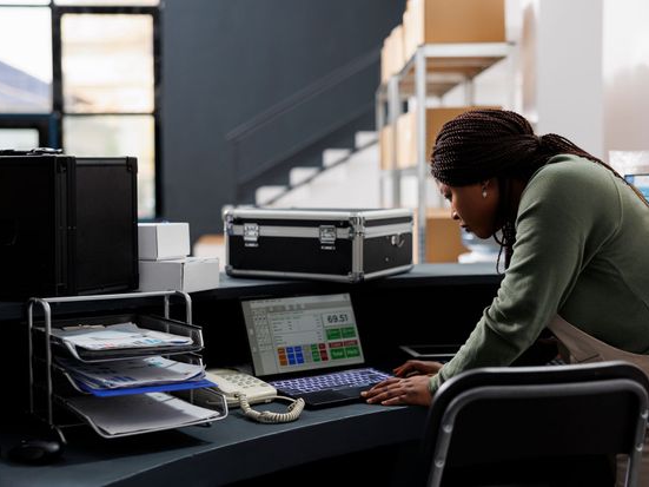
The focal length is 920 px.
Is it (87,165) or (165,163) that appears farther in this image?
(165,163)

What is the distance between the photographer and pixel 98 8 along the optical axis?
8.36 meters

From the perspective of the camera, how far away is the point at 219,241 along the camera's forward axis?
745cm

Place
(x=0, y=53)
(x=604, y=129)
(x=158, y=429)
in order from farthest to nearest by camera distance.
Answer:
1. (x=0, y=53)
2. (x=604, y=129)
3. (x=158, y=429)

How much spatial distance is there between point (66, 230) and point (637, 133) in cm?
211

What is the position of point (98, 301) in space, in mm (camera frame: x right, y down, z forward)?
(-431, 110, 1755)

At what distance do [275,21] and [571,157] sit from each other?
7.11 m

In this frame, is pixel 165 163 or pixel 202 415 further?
pixel 165 163

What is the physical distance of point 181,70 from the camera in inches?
329

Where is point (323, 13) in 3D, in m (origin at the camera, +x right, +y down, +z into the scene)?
(-0.01, -2.12, 8.48)

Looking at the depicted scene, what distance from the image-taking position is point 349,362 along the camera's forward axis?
7.24 feet

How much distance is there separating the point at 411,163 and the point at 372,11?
4.53m

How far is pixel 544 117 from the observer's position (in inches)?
128

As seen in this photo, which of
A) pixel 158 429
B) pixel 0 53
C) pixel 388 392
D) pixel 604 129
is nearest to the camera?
pixel 158 429

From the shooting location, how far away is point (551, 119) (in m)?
3.24

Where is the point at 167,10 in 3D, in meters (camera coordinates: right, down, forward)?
(-1.42, -2.12, 8.37)

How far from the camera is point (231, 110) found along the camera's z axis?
8357mm

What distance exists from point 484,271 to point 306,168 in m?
5.97

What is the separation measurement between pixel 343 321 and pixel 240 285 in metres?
0.30

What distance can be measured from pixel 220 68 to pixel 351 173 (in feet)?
5.29

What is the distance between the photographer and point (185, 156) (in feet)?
27.3

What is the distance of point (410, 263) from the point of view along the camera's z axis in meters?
2.38

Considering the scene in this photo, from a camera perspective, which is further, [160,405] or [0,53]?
[0,53]
